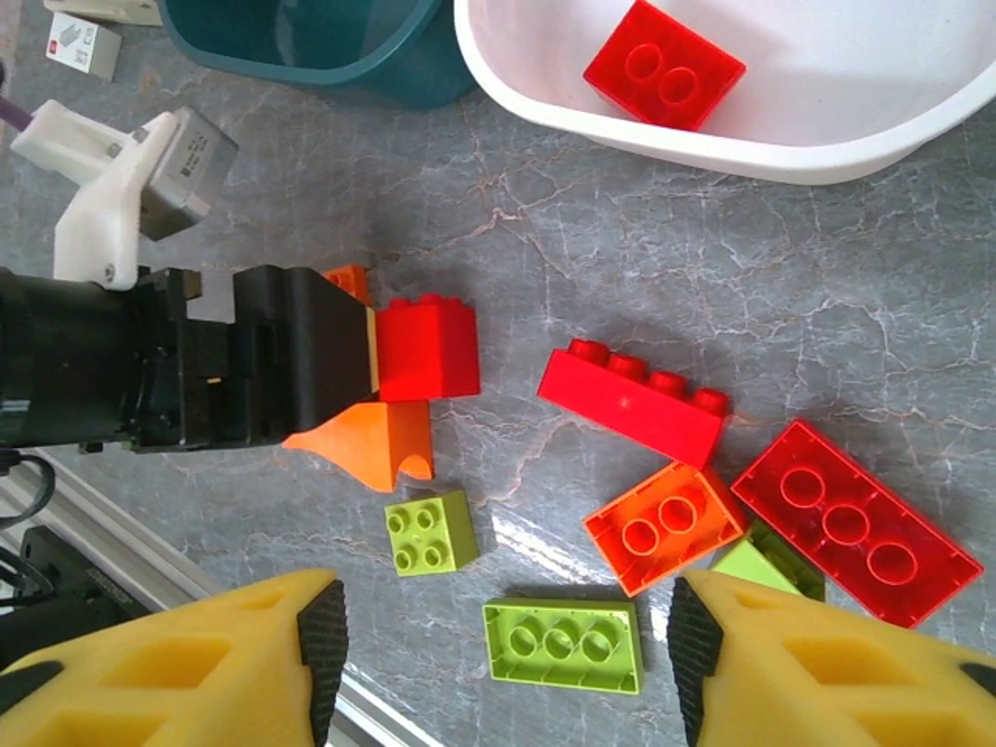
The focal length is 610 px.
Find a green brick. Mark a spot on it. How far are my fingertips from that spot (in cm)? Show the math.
Where the fingertips would meet: pixel (506, 597), depth ≈ 9.3 cm
Green brick: pixel (545, 641), depth ≈ 24.3 cm
Ahead = object depth - fingertip depth = 24.3 - 9.3 = 15.0 cm
Right of the fingertips ≈ 1.6 cm
Down from the fingertips ≈ 7.5 cm
Straight-line distance = sqrt(ahead^2 + right^2 + down^2) = sqrt(15.0^2 + 1.6^2 + 7.5^2) = 16.8 cm
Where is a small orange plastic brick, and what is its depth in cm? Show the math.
Location: (378, 439)
Opposite edges: (312, 452), (430, 443)
Apparent span = sqrt((430 - 312)^2 + (452 - 443)^2) = 118 px
Real span ≈ 5.3 cm
Depth = focal length * real span / apparent span = 610 * 5.3 / 118 = 27.4 cm
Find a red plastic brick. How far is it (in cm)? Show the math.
Location: (803, 486)
Opposite edges: (823, 569), (888, 491)
Apparent span = sqrt((888 - 823)^2 + (569 - 491)^2) = 102 px
Real span ≈ 3.1 cm
Depth = focal length * real span / apparent span = 610 * 3.1 / 102 = 18.5 cm
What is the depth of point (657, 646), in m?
0.235
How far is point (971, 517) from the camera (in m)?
0.189
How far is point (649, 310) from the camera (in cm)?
23.5
